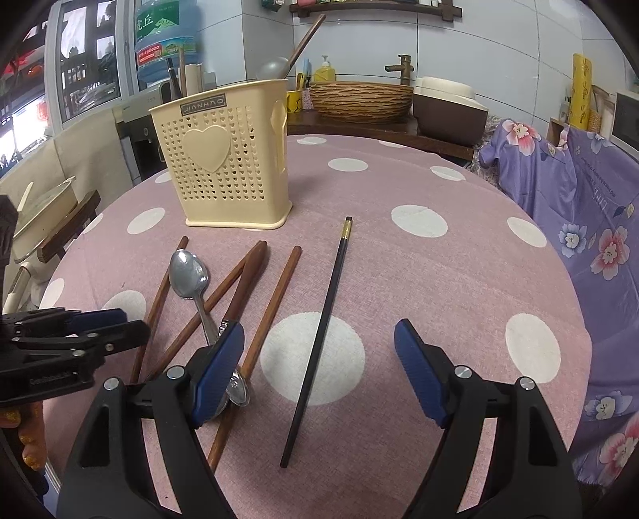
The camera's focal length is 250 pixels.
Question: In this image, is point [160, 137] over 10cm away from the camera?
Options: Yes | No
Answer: Yes

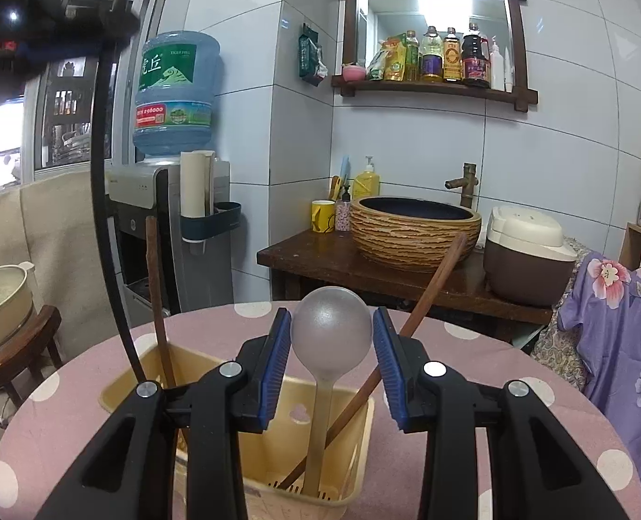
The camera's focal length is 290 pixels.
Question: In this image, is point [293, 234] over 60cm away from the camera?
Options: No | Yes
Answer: Yes

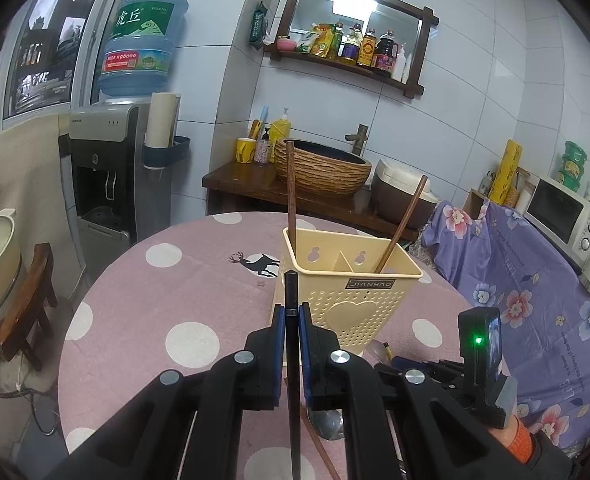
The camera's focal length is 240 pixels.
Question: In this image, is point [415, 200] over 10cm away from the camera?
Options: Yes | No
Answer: Yes

